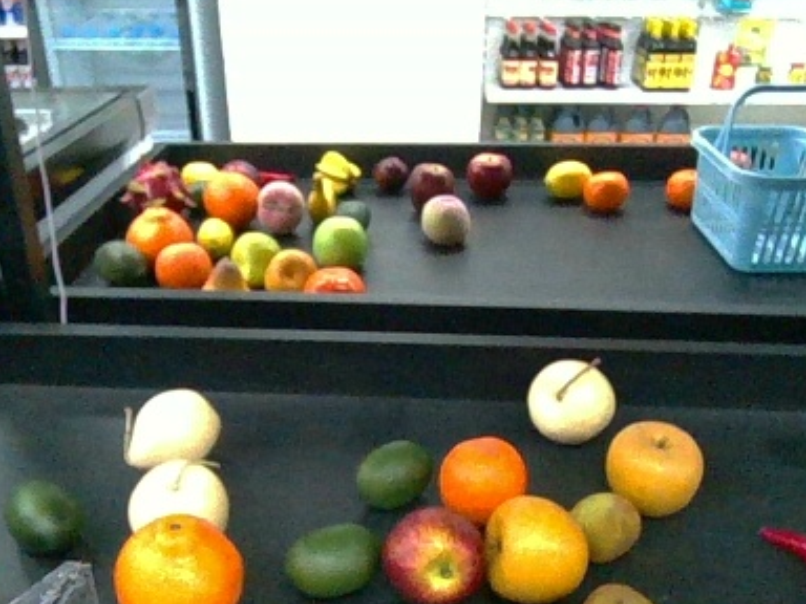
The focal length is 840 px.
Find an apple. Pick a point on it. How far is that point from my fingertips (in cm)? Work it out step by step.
Where the fingertips would meet: at (446, 596), depth ≈ 10.0 cm
Apple: at (433, 558), depth ≈ 66.1 cm
Ahead = object depth − fingertip depth = 66.1 − 10.0 = 56.1 cm
Right of the fingertips ≈ 3.4 cm
Down from the fingertips ≈ 9.6 cm
Total distance = √(ahead² + right² + down²) = √(56.1² + 3.4² + 9.6²) = 57.0 cm
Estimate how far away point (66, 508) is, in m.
0.731
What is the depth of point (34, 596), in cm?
9.0
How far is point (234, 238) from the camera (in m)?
1.502
